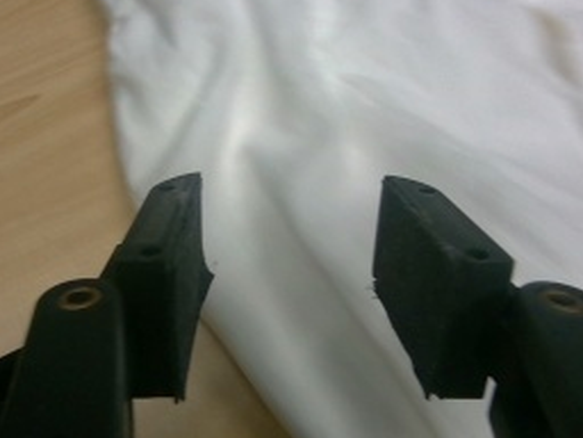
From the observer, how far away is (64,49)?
0.774ft

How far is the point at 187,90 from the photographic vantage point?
0.737 feet

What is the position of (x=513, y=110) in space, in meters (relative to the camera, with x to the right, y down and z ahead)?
(0.096, -0.048, 0.223)

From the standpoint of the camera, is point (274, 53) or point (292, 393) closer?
point (292, 393)

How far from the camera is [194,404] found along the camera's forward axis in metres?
0.16

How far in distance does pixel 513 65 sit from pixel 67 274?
0.22 metres

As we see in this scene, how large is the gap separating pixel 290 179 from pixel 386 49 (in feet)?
0.28

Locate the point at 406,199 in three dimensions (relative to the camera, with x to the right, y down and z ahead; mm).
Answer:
(21, -4, 95)

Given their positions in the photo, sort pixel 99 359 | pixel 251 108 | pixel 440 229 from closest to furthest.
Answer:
pixel 99 359 → pixel 440 229 → pixel 251 108

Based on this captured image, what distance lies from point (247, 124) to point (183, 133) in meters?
0.03

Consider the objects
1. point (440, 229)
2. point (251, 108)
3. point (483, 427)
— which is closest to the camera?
point (440, 229)

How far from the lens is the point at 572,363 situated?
0.203ft

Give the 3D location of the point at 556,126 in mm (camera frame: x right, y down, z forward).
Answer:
(113, -40, 221)

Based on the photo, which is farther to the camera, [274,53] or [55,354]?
[274,53]

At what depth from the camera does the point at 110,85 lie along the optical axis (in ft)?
0.74

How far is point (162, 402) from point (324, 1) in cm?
20.7

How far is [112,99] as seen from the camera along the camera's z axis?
0.22m

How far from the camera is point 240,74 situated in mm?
230

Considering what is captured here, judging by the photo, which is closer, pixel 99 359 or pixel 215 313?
pixel 99 359

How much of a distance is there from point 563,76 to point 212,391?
0.20 m

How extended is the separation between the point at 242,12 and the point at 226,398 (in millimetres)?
188

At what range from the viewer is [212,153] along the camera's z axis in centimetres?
20.8

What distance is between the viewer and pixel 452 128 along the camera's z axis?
21.7cm
